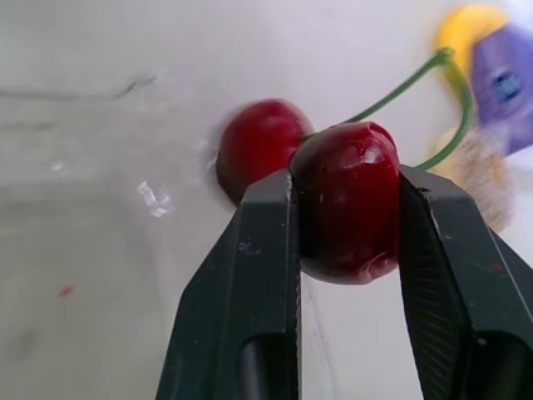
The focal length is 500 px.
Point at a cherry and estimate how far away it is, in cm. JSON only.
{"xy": [344, 171], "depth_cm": 8.6}
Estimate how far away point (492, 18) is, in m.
0.535
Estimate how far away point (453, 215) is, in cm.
7.4
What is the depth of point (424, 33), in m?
0.473
